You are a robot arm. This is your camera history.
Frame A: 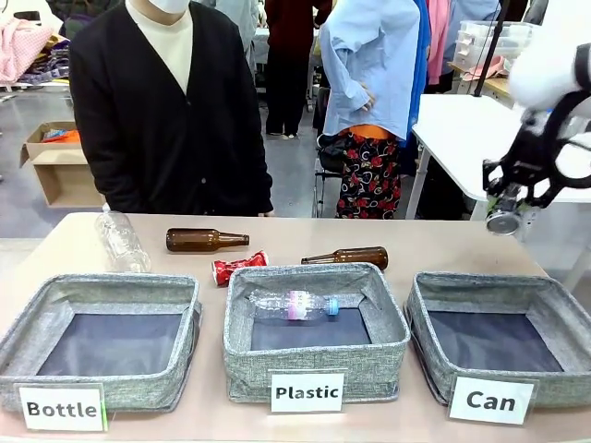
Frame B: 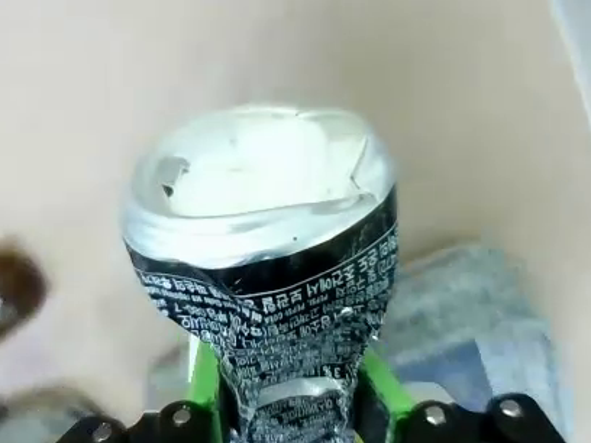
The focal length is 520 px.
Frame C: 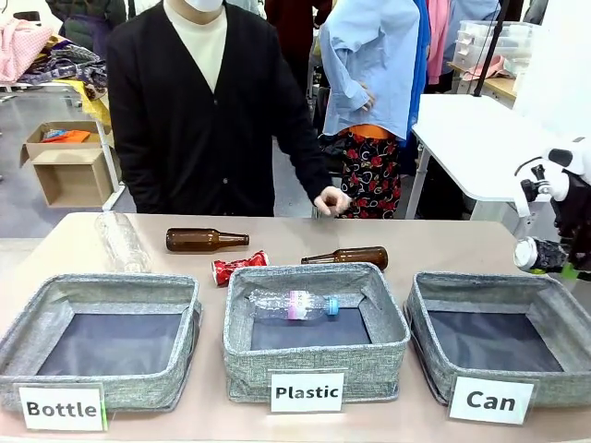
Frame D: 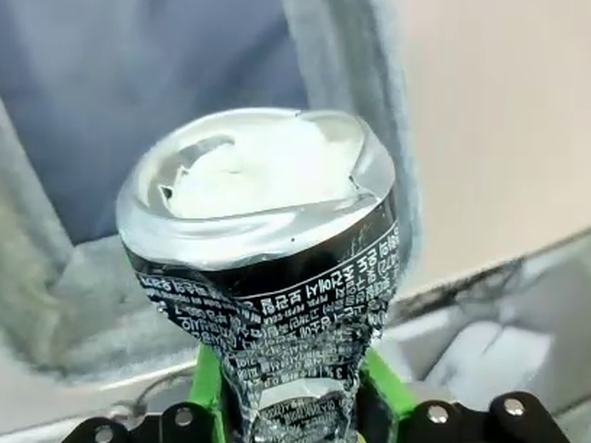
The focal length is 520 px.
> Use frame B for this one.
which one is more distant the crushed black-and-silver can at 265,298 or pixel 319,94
Pixel 319,94.
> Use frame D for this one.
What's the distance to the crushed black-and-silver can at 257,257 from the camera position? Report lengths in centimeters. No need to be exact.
Around 9 cm.
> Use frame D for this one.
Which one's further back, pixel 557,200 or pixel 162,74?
Pixel 557,200 sits farther back.
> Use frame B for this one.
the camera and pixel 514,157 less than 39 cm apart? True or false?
true
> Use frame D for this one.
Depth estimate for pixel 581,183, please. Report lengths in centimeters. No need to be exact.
37 cm or so.
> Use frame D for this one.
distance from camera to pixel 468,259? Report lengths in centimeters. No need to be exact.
I'd estimate 38 cm.
